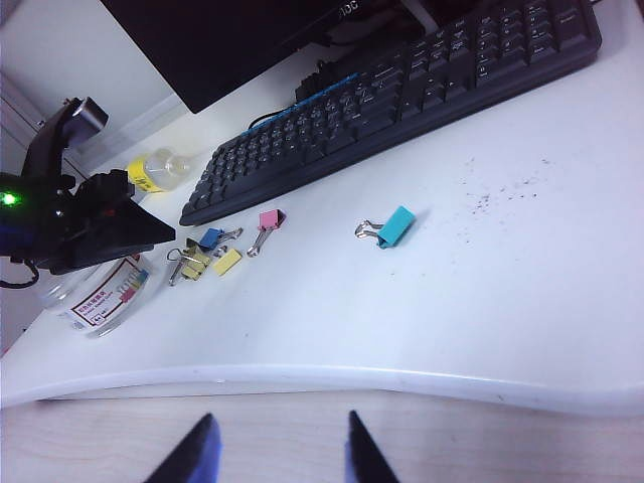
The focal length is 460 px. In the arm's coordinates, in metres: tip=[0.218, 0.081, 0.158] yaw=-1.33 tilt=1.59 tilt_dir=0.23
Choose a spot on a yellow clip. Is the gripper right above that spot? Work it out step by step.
Yellow clip: at (222, 266)
Going straight down, the gripper lands: below the picture
Error right in the picture: about -0.153 m
Error up in the picture: about 0.273 m
Picture right, in the arm's axes = (cos(yaw), sin(yaw)) = (cos(-1.33), sin(-1.33)) = (0.238, -0.971)
Picture up, in the arm's axes = (-sin(yaw), cos(yaw)) = (0.971, 0.238)
Move = error right * picture right + error up * picture up = -0.153 * (0.238, -0.971) + 0.273 * (0.971, 0.238) = (0.229, 0.214) m
Goal = tip + move = (0.218, 0.081) + (0.229, 0.214) = (0.447, 0.295) m
Length of the move = sqrt(0.229^2 + 0.214^2) = 0.313 m
Lined up (within 0.02 m)? 0.313 >= 0.02, so no
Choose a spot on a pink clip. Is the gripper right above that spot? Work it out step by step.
Pink clip: at (272, 218)
Going straight down, the gripper lands: below the picture
Error right in the picture: about -0.098 m
Error up in the picture: about 0.297 m
Picture right, in the arm's axes = (cos(yaw), sin(yaw)) = (cos(-1.33), sin(-1.33)) = (0.238, -0.971)
Picture up, in the arm's axes = (-sin(yaw), cos(yaw)) = (0.971, 0.238)
Move = error right * picture right + error up * picture up = -0.098 * (0.238, -0.971) + 0.297 * (0.971, 0.238) = (0.265, 0.166) m
Goal = tip + move = (0.218, 0.081) + (0.265, 0.166) = (0.483, 0.247) m
Length of the move = sqrt(0.265^2 + 0.166^2) = 0.313 m
Lined up (within 0.02 m)? 0.313 >= 0.02, so no
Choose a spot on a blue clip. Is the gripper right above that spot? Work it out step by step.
Blue clip: at (389, 231)
Going straight down, the gripper lands: below the picture
Error right in the picture: about 0.006 m
Error up in the picture: about 0.184 m
Picture right, in the arm's axes = (cos(yaw), sin(yaw)) = (cos(-1.33), sin(-1.33)) = (0.238, -0.971)
Picture up, in the arm's axes = (-sin(yaw), cos(yaw)) = (0.971, 0.238)
Move = error right * picture right + error up * picture up = 0.006 * (0.238, -0.971) + 0.184 * (0.971, 0.238) = (0.180, 0.038) m
Goal = tip + move = (0.218, 0.081) + (0.180, 0.038) = (0.398, 0.119) m
Length of the move = sqrt(0.180^2 + 0.038^2) = 0.184 m
Lined up (within 0.02 m)? 0.184 >= 0.02, so no
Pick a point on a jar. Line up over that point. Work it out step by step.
Jar: at (95, 296)
Going straight down, the gripper lands: below the picture
Error right in the picture: about -0.282 m
Error up in the picture: about 0.278 m
Picture right, in the arm's axes = (cos(yaw), sin(yaw)) = (cos(-1.33), sin(-1.33)) = (0.238, -0.971)
Picture up, in the arm's axes = (-sin(yaw), cos(yaw)) = (0.971, 0.238)
Move = error right * picture right + error up * picture up = -0.282 * (0.238, -0.971) + 0.278 * (0.971, 0.238) = (0.203, 0.340) m
Goal = tip + move = (0.218, 0.081) + (0.203, 0.340) = (0.421, 0.421) m
Length of the move = sqrt(0.203^2 + 0.340^2) = 0.396 m
Lined up before the move (within 0.02 m)? 0.396 >= 0.02, so no
